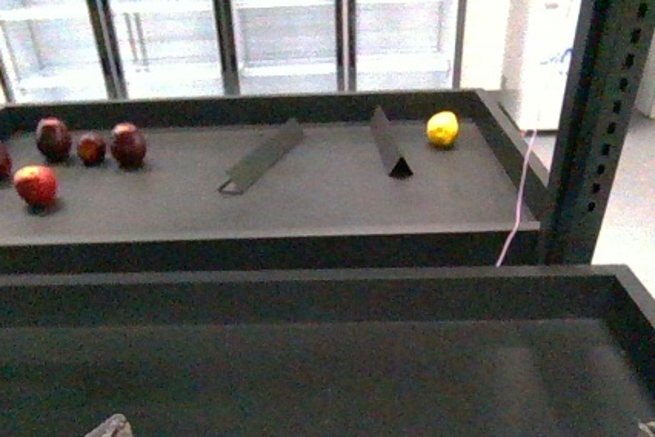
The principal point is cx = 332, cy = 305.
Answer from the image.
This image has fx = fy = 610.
Input: Could you estimate the x, y, z coordinates of the red apple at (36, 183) relative to the camera? I'd like them in cm, and the axes are x right, y down, z forward.
Output: (-55.5, -22.8, 113.9)
